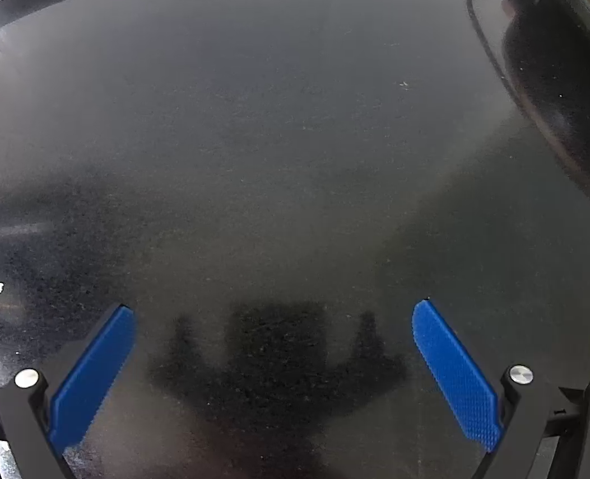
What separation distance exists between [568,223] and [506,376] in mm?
141

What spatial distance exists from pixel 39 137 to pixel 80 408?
15.2 centimetres

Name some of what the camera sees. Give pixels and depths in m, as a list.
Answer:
- table [246,122]: 0.156 m

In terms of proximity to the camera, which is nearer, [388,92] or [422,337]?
[422,337]

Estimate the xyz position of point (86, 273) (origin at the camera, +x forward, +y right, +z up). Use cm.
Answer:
(13.0, -9.0, -1.6)

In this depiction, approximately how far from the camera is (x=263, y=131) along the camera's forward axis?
15.5 centimetres

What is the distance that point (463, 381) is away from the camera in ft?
0.268

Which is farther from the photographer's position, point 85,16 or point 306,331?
point 85,16

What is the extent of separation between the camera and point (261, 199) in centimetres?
14.5

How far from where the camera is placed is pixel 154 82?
158 millimetres

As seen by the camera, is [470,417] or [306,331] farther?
[306,331]

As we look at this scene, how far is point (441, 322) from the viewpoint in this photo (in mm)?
99

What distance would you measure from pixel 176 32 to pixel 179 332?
16.5cm

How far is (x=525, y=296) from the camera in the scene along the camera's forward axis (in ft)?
0.468

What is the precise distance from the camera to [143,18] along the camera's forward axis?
17.0 cm

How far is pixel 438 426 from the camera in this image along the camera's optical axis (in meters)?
0.126

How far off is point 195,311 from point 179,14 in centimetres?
17.6

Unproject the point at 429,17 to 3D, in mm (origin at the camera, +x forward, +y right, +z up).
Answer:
(186, 94, 148)
